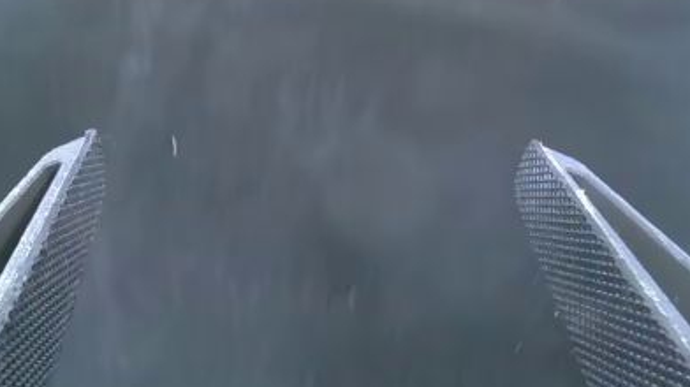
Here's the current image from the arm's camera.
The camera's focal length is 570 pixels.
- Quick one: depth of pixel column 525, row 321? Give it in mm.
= 264
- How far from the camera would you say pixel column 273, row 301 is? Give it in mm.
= 243
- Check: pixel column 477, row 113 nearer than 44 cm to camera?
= Yes.
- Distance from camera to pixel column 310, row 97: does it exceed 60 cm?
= No.
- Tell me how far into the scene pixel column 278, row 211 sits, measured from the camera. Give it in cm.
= 26.4
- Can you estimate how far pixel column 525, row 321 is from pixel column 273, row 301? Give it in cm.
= 11.1
